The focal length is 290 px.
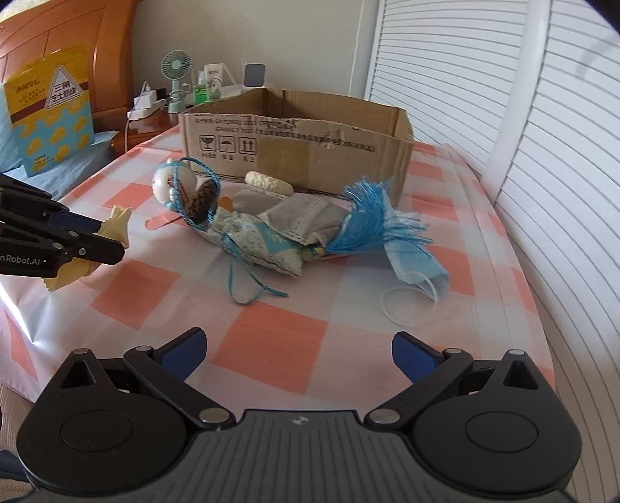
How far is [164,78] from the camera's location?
796 millimetres

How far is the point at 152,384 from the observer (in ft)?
0.218

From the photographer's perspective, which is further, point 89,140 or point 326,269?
point 89,140

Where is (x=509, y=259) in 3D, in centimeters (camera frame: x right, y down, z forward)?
(21.3, -0.6, 24.1)

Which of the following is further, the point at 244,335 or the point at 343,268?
the point at 343,268

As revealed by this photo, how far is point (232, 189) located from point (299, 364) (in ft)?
0.676

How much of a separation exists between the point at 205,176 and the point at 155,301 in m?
0.187

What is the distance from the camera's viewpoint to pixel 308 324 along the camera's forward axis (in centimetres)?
17.5

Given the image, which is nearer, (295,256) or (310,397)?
(310,397)

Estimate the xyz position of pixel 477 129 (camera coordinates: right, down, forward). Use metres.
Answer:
(0.333, -0.257, 0.433)

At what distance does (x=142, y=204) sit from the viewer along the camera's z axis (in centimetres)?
26.7

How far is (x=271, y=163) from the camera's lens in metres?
0.281

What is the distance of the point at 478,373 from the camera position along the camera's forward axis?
0.079 meters

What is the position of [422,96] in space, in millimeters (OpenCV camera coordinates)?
(304, -427, 598)

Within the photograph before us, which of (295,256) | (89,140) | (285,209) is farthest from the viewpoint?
(89,140)

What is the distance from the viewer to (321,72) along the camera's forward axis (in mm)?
892

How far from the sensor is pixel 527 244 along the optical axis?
12.56 inches

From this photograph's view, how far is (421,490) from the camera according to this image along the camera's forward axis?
0.115 ft

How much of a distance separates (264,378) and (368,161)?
0.208 metres

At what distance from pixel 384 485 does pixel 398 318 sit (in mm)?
154

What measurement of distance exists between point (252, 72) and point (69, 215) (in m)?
0.739

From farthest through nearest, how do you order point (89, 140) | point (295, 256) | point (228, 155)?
point (89, 140), point (228, 155), point (295, 256)

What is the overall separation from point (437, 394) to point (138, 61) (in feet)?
3.912
